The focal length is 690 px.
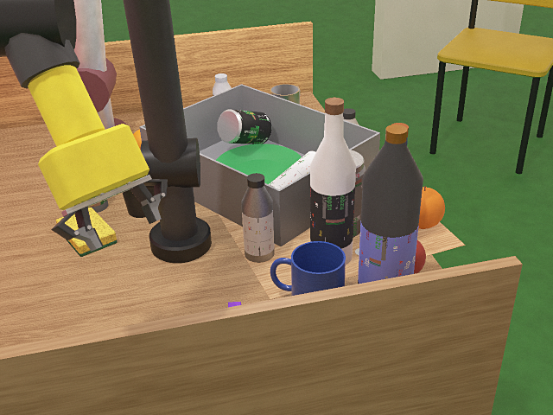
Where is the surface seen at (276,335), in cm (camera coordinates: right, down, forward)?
(0.1, 17.1, 91.9)

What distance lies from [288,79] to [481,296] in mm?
1043

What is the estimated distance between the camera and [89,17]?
1.46 meters

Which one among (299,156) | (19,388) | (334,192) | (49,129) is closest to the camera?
(49,129)

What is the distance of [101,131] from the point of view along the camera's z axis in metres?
0.73

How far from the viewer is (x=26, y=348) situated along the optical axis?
33.25 inches

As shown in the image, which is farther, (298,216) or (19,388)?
(298,216)

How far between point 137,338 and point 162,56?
0.41m

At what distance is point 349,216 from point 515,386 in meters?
1.04

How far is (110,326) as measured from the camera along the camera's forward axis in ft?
3.61

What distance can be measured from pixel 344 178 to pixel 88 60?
0.70 m

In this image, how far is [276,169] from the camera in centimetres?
150.3

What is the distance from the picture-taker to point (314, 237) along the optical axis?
47.01 inches

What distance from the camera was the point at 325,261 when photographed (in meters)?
1.14

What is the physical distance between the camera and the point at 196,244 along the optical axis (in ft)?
4.03

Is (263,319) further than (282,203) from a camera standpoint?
No

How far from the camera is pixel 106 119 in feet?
5.23

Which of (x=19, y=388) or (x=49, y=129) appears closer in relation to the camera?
(x=49, y=129)

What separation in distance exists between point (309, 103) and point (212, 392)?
1030 millimetres

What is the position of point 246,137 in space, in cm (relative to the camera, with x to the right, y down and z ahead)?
(-6.5, -15.5, 150.8)

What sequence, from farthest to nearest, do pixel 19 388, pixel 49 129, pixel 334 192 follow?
pixel 334 192
pixel 19 388
pixel 49 129

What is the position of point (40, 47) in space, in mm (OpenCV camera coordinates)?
(-241, -163, 701)

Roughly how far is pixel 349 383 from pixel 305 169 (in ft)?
1.64
